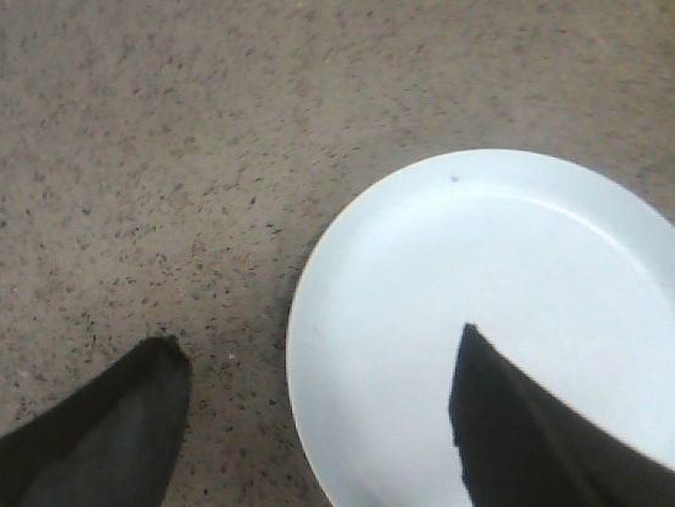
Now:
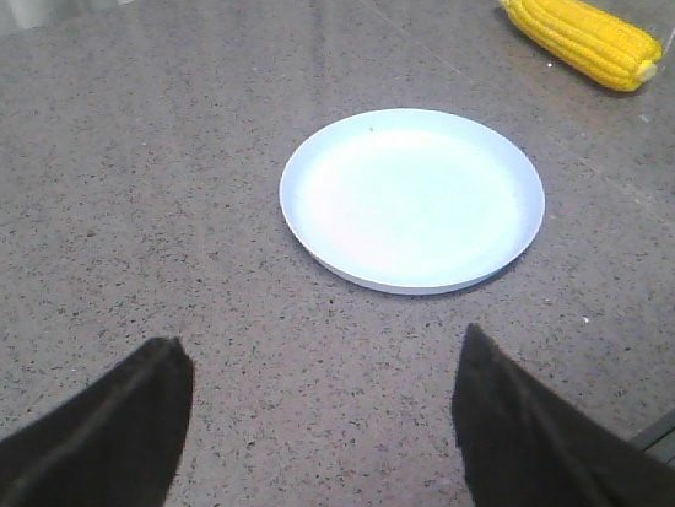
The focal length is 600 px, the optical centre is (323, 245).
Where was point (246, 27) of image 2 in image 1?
out of view
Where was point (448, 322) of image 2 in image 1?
out of view
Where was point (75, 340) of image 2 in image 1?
out of view
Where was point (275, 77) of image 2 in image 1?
[276, 20]
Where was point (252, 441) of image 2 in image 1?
out of view
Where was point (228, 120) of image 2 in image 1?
[189, 117]
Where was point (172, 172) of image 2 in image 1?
[78, 240]
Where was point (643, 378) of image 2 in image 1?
out of view
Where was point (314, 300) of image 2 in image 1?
out of view
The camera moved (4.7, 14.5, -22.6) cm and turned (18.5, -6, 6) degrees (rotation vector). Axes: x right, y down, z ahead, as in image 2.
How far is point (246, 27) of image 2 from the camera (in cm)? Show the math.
Same point in image 1: out of view, so can't triangulate
Depth by eye ≈ 62.2 cm
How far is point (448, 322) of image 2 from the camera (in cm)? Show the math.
Same point in image 1: out of view, so can't triangulate
Depth by eye ≈ 36.8 cm
